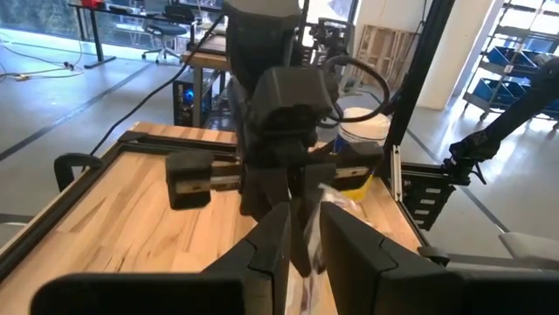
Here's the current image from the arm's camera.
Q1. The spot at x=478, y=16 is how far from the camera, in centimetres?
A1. Its depth is about 394.3 cm.

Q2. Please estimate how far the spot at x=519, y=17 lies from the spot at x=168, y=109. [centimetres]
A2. It's about 500.1 cm.

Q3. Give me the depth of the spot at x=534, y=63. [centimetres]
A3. Maybe 405.1 cm.

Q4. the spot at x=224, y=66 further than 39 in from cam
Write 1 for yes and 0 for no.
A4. 1

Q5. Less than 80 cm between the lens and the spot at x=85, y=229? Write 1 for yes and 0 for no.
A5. 1

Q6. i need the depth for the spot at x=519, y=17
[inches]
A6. 158.5 in.

